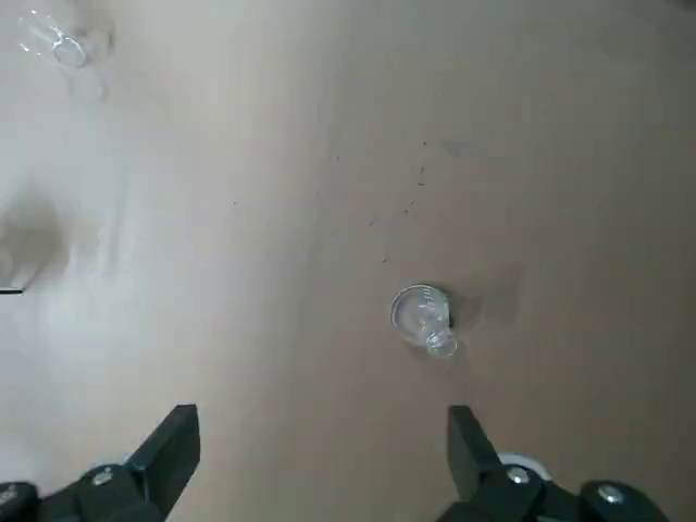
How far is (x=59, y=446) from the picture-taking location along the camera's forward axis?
613 millimetres

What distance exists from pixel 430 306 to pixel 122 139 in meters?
0.487

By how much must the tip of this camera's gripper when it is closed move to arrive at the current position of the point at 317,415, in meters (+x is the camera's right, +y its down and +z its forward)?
(-0.040, 0.173, 0.468)

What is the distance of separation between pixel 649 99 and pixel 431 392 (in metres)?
0.524

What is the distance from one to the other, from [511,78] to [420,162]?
0.172 meters

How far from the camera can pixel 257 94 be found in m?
0.572

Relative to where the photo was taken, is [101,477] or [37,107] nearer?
[101,477]

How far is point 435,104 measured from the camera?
0.582m

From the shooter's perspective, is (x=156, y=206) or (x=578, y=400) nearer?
(x=156, y=206)

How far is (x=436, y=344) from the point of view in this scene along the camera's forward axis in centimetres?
61.3

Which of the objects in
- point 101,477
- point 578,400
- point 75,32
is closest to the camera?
point 101,477

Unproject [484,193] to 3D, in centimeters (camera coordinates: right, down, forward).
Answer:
(19.2, -9.9, 59.8)

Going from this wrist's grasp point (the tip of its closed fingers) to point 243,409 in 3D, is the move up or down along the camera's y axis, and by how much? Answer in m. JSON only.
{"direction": "down", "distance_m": 0.162}

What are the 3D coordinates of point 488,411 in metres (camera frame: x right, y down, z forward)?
(0.210, 0.225, 0.633)

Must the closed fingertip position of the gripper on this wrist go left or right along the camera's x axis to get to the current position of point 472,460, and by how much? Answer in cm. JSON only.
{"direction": "right", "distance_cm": 4.0}

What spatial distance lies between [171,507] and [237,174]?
51.2 centimetres

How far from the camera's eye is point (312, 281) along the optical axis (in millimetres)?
602

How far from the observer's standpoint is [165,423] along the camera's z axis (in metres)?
0.126

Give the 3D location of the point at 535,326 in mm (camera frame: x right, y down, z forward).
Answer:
(276, 95, 622)

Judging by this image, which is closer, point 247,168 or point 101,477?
point 101,477

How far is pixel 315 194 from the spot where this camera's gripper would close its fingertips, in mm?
460

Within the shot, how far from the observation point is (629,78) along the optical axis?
589 mm

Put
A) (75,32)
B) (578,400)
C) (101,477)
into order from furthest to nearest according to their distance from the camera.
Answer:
(578,400)
(75,32)
(101,477)

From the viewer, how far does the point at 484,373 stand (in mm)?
626

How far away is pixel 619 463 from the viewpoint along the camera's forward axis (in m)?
0.650

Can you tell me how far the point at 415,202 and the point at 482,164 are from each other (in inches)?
4.26

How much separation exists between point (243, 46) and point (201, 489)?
64.3 cm
